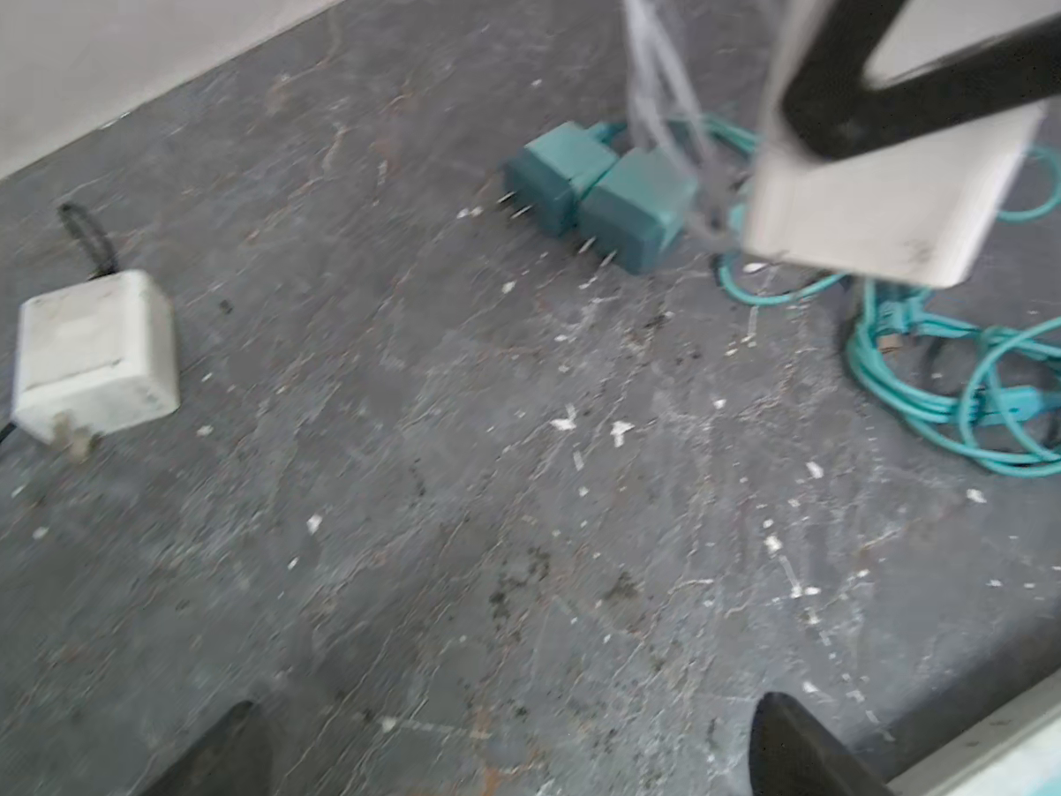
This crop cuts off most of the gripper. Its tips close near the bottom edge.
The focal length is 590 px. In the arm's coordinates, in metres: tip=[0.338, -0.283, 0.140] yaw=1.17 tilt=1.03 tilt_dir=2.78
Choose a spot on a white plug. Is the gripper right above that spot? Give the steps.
White plug: pixel (98, 350)
Spot straight below the gripper: (529, 772)
Gap right in the image ≈ -0.178 m
Gap up in the image ≈ 0.144 m
Image right, in the arm's axes = (cos(yaw), sin(yaw)) = (cos(1.17), sin(1.17)) = (0.390, 0.921)
Image up, in the arm's axes = (-sin(yaw), cos(yaw)) = (-0.921, 0.390)
Move = gap right · image right + gap up · image up = -0.178 · (0.390, 0.921) + 0.144 · (-0.921, 0.390) = (-0.202, -0.108) m
New position = tip + move = (0.338, -0.283) + (-0.202, -0.108) = (0.136, -0.391) m
Distance to move = √((-0.202)² + (-0.108)²) = 0.229 m
Lined up (within 0.02 m)? 0.229 ≥ 0.02, so no
